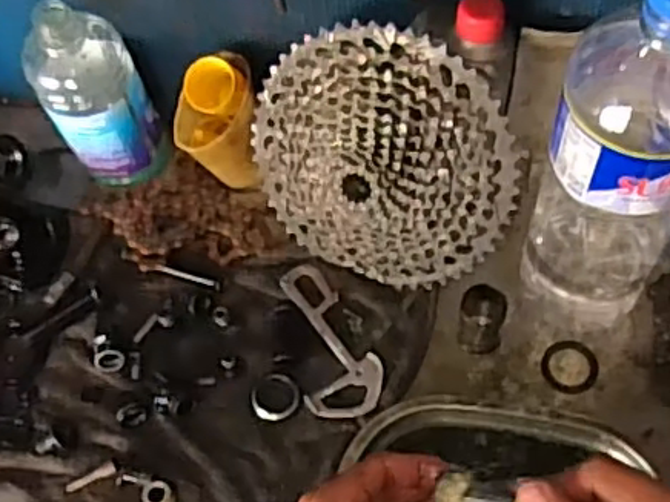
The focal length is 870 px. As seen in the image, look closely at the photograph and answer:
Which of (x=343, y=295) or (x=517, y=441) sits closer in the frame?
(x=517, y=441)

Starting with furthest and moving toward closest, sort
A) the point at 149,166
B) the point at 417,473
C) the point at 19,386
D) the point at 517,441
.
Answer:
1. the point at 149,166
2. the point at 19,386
3. the point at 517,441
4. the point at 417,473

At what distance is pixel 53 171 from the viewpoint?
75.8cm

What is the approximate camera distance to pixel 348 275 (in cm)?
66.5

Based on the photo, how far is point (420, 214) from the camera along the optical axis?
1.979 feet

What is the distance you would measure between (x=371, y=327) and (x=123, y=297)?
0.195m

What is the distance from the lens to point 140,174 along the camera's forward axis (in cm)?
72.7

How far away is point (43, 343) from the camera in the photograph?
66.4 cm

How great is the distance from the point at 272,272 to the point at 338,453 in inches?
5.94

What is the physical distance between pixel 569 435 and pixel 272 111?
1.015 ft

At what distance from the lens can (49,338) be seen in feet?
2.182

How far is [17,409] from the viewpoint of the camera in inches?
25.50

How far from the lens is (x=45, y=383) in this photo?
652 mm

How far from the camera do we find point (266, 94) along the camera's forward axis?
0.625 m

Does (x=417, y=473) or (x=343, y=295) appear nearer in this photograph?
(x=417, y=473)

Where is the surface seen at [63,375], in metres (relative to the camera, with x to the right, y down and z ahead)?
(-0.199, 0.092, 0.650)

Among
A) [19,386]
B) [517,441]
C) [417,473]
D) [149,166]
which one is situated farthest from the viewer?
[149,166]

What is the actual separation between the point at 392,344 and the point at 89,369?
0.734 ft

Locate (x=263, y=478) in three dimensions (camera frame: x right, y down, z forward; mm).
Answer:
(-49, 157, 599)

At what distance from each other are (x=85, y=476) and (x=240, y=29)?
34.4cm

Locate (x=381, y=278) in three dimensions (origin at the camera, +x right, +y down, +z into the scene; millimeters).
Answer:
(36, 21, 658)

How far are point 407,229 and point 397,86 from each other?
0.102m
